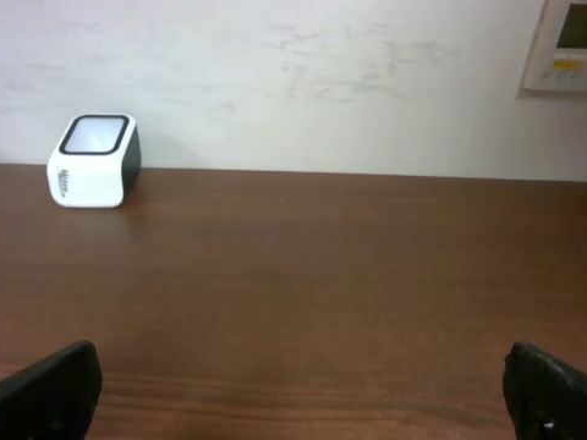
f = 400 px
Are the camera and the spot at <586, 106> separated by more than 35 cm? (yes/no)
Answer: Yes
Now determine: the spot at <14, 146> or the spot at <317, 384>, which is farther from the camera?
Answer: spot at <14, 146>
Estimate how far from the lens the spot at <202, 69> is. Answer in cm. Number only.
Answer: 55.5
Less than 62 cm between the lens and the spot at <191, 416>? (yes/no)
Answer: Yes
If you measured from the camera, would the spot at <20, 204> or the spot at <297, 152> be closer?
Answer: spot at <20, 204>
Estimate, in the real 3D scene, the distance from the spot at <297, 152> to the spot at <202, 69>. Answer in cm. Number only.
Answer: 18.2
